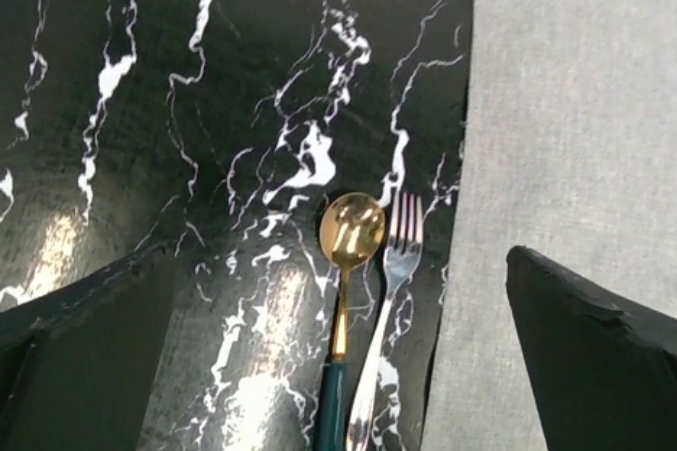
Distance from the fingertips to the gold spoon at pixel <345, 266>: 19.5 centimetres.
Measured sideways from the fingers, the position of the silver fork at pixel <389, 310> is 2.5 centimetres right.
The gripper's remaining advance to be level with the silver fork at pixel <389, 310> is 9.1 centimetres.
